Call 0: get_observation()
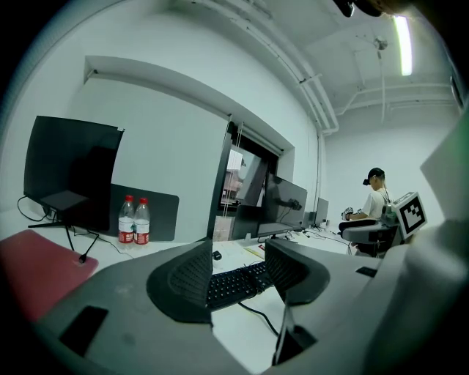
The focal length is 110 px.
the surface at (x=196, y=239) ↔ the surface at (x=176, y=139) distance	723 mm
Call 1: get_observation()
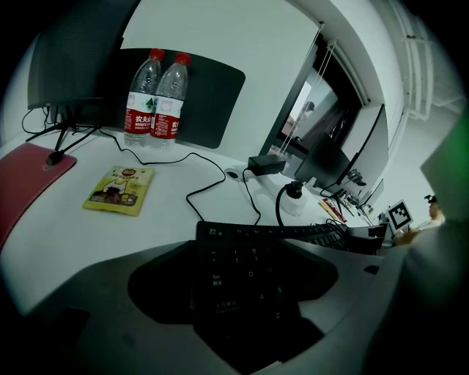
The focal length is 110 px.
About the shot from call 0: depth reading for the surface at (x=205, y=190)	791 mm
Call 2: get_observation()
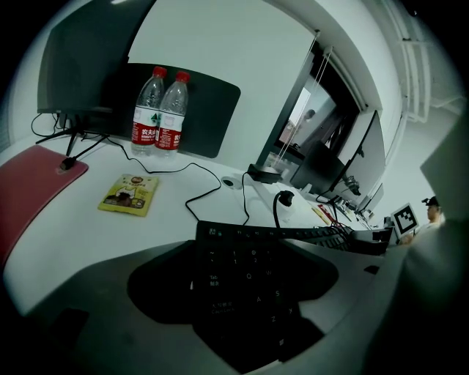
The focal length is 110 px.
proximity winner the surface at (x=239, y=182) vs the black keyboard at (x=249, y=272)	the black keyboard at (x=249, y=272)
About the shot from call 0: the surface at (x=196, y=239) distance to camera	758 mm
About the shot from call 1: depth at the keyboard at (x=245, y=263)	95 mm
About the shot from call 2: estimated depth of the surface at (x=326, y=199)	595 mm
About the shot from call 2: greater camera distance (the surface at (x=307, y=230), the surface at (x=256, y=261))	the surface at (x=307, y=230)
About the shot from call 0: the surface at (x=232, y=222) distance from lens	1091 mm
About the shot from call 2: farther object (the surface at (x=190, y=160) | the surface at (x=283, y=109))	the surface at (x=283, y=109)
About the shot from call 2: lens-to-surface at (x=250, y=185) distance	337 mm
